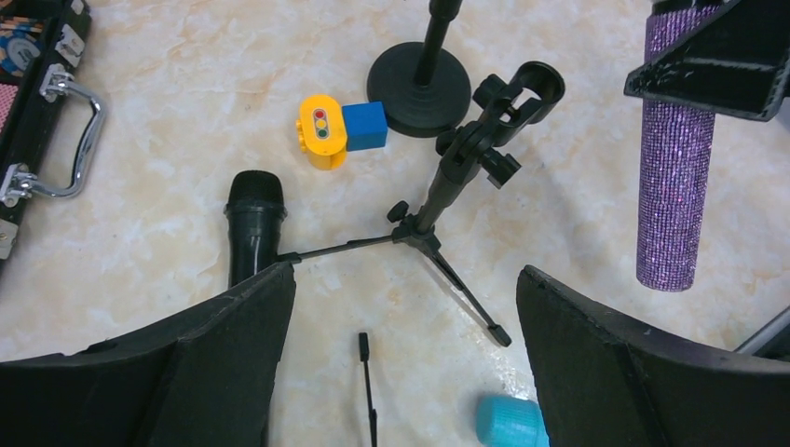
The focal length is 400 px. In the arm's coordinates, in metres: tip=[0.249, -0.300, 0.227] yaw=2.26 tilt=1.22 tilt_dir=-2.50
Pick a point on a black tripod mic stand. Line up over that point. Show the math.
Black tripod mic stand: at (447, 186)
Going straight down, the gripper lands at: (367, 330)
Gap right in the picture ≈ 0.035 m
Gap up in the picture ≈ 0.068 m
Picture right, in the arm's axes = (cos(yaw), sin(yaw)) = (cos(2.26), sin(2.26)) = (-0.636, 0.772)
Picture up, in the arm's axes = (-sin(yaw), cos(yaw)) = (-0.772, -0.636)
Move = gap right × picture right + gap up × picture up = 0.035 × (-0.636, 0.772) + 0.068 × (-0.772, -0.636) = (-0.075, -0.016) m
Target = tip + move = (0.249, -0.300) + (-0.075, -0.016) = (0.174, -0.316) m
Length of the move = √((-0.075)² + (-0.016)²) = 0.077 m
Already lined up (within 0.02 m)? 0.077 ≥ 0.02, so no
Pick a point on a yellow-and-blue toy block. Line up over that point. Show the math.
Yellow-and-blue toy block: at (340, 130)
Going straight down, the gripper lands at: (367, 330)
Gap right in the picture ≈ -0.034 m
Gap up in the picture ≈ 0.172 m
Picture right, in the arm's axes = (cos(yaw), sin(yaw)) = (cos(2.26), sin(2.26)) = (-0.636, 0.772)
Picture up, in the arm's axes = (-sin(yaw), cos(yaw)) = (-0.772, -0.636)
Move = gap right × picture right + gap up × picture up = -0.034 × (-0.636, 0.772) + 0.172 × (-0.772, -0.636) = (-0.111, -0.136) m
Target = tip + move = (0.249, -0.300) + (-0.111, -0.136) = (0.138, -0.436) m
Length of the move = √((-0.111)² + (-0.136)²) = 0.176 m
Already lined up (within 0.02 m)? 0.176 ≥ 0.02, so no
